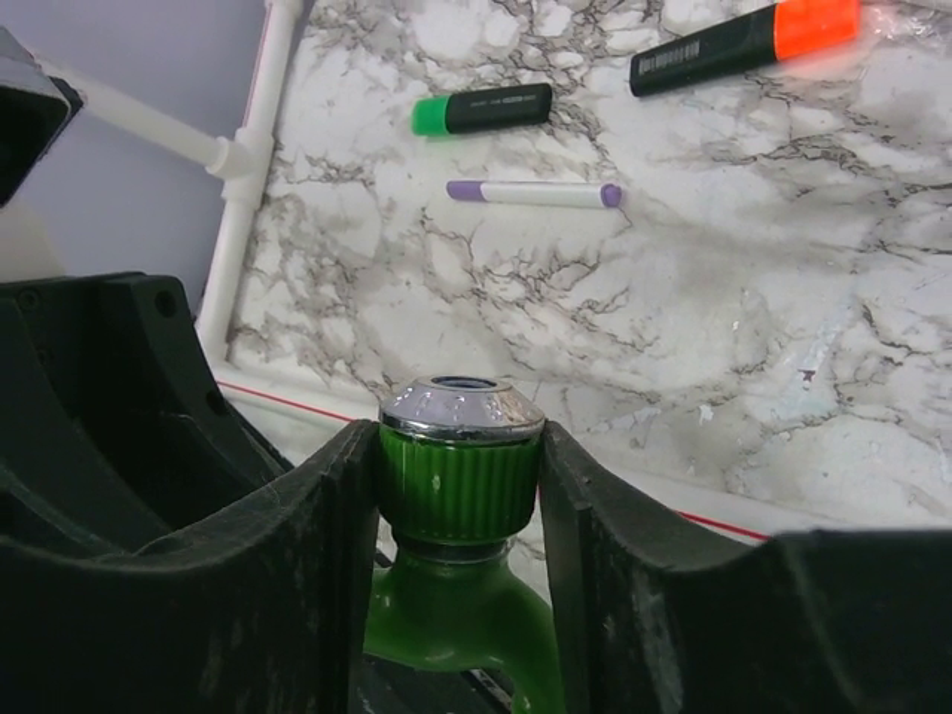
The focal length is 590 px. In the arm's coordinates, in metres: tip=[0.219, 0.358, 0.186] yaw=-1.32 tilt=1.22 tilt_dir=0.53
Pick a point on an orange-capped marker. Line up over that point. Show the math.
Orange-capped marker: pixel (792, 29)
Spot straight below the gripper: (682, 471)
Gap right in the picture ≈ 0.079 m
Gap up in the picture ≈ 0.191 m
Picture right, in the arm's axes = (cos(yaw), sin(yaw)) = (cos(-1.32), sin(-1.32)) = (0.248, -0.969)
Picture up, in the arm's axes = (-sin(yaw), cos(yaw)) = (0.969, 0.248)
Move = gap right · picture right + gap up · picture up = 0.079 · (0.248, -0.969) + 0.191 · (0.969, 0.248) = (0.205, -0.029) m
Target = tip + move = (0.219, 0.358) + (0.205, -0.029) = (0.424, 0.329) m
Length of the move = √(0.205² + (-0.029)²) = 0.207 m
Lined up before moving (within 0.02 m)? 0.207 ≥ 0.02, so no
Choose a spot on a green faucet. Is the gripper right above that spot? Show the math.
Green faucet: pixel (451, 610)
Spot straight below the gripper: (682, 471)
Gap right in the picture ≈ 0.005 m (as if seen from straight overhead; perspective puts the point's pixel left of the landing spot)
Gap up in the picture ≈ -0.041 m
Picture right, in the arm's axes = (cos(yaw), sin(yaw)) = (cos(-1.32), sin(-1.32)) = (0.248, -0.969)
Picture up, in the arm's axes = (-sin(yaw), cos(yaw)) = (0.969, 0.248)
Move = gap right · picture right + gap up · picture up = 0.005 · (0.248, -0.969) + (-0.041) · (0.969, 0.248) = (-0.038, -0.015) m
Target = tip + move = (0.219, 0.358) + (-0.038, -0.015) = (0.181, 0.343) m
Length of the move = √((-0.038)² + (-0.015)²) = 0.041 m
Lined up (within 0.02 m)? 0.041 ≥ 0.02, so no
